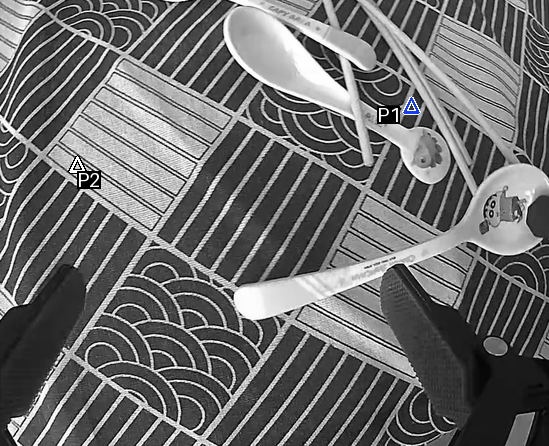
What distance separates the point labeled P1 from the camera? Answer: About 7.5 inches.
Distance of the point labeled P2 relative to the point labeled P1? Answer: About 7.2 inches.
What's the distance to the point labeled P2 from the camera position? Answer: About 6.5 inches.
